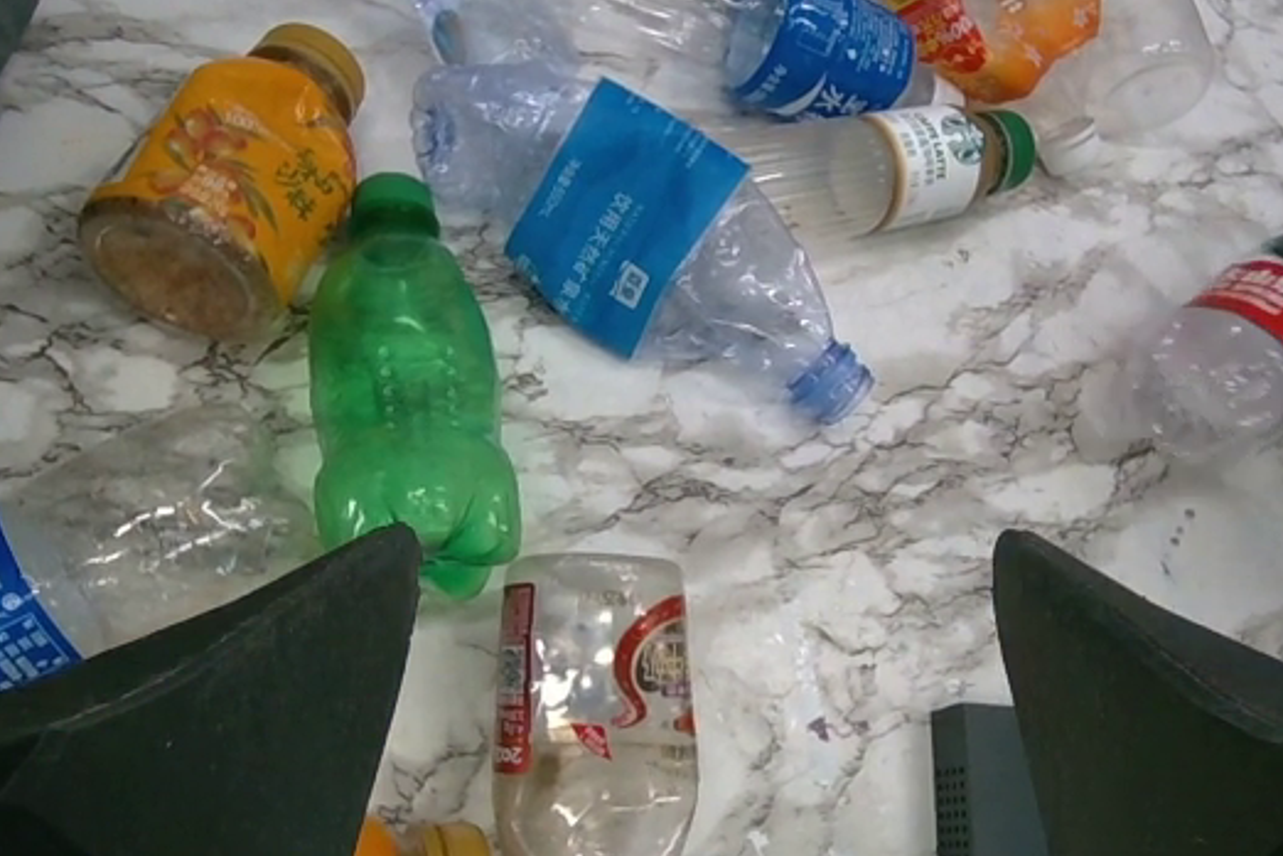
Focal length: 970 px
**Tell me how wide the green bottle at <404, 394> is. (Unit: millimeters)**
approx. 57 mm

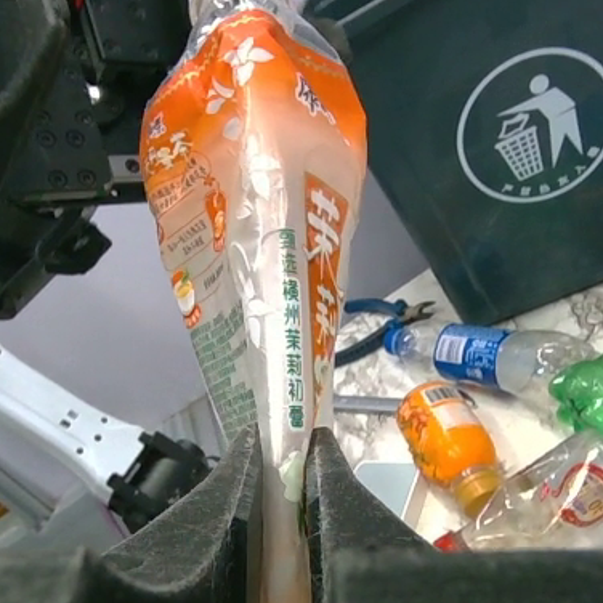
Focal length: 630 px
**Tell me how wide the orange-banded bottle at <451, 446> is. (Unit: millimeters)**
approx. 63 mm

